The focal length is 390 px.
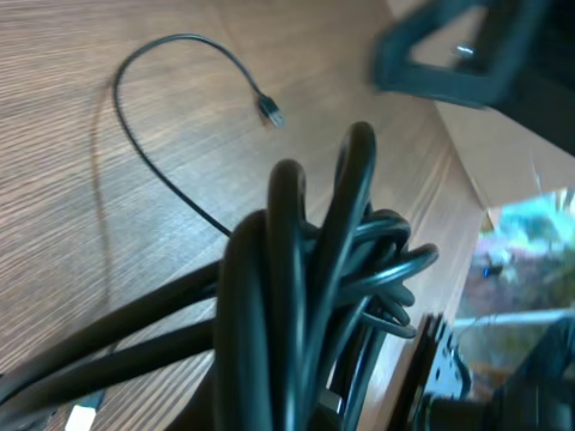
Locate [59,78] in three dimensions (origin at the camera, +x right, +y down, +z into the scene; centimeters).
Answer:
(-14.8, -8.9, 24.0)

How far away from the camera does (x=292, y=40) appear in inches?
17.91

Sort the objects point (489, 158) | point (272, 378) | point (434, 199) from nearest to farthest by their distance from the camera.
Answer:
1. point (272, 378)
2. point (434, 199)
3. point (489, 158)

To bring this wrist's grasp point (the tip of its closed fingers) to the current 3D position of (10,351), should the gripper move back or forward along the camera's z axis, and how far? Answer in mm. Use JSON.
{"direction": "forward", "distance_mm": 91}

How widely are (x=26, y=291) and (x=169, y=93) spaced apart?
179mm

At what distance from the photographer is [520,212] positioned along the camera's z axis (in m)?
2.15

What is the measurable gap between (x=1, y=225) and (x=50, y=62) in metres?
0.11

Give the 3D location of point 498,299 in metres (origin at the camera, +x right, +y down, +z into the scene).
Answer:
(1.212, 0.488, 2.317)

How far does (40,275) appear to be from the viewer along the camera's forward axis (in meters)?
0.20

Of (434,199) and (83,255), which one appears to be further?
(434,199)

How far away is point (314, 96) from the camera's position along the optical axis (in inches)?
17.97

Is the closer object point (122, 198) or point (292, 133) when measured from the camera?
point (122, 198)

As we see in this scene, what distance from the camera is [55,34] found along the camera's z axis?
0.24 m

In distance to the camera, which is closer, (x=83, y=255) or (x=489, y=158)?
(x=83, y=255)

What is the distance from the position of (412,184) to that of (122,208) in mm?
454

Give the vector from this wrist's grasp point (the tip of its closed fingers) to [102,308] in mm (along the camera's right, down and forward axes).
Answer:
(-103, 22, 130)

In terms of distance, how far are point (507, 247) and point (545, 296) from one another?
0.31m

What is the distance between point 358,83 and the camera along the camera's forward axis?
21.62 inches

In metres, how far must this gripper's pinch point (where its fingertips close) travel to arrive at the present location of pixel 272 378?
0.04

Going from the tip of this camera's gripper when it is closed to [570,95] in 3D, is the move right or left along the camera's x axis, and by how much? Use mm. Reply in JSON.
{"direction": "right", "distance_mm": 109}

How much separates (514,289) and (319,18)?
230.2 cm

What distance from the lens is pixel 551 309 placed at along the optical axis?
2018mm

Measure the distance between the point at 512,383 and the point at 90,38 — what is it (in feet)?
1.48

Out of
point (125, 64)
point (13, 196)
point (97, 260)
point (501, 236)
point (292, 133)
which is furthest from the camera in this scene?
point (501, 236)

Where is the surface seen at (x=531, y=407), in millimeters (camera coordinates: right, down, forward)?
(200, 158, 332)

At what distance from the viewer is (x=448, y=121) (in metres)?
0.77

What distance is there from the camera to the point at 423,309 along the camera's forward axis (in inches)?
20.46
